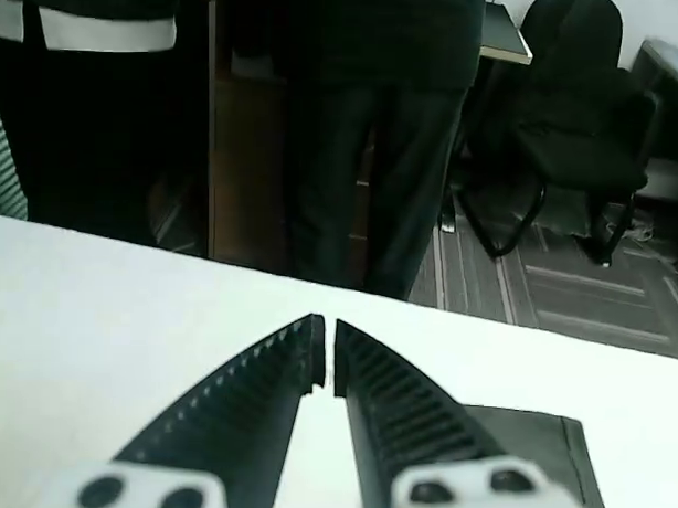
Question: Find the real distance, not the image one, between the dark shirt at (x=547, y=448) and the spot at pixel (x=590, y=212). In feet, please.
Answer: 5.9 ft

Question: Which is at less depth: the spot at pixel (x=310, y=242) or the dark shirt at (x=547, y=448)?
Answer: the dark shirt at (x=547, y=448)

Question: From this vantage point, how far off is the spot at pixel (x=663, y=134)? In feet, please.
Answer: 6.0 ft

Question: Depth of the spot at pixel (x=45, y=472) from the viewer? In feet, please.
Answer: 1.3 ft

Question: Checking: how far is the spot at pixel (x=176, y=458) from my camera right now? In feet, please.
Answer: 0.3 ft

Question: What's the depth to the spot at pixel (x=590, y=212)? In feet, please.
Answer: 6.6 ft

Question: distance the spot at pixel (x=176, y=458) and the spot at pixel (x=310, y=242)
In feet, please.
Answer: 3.5 ft

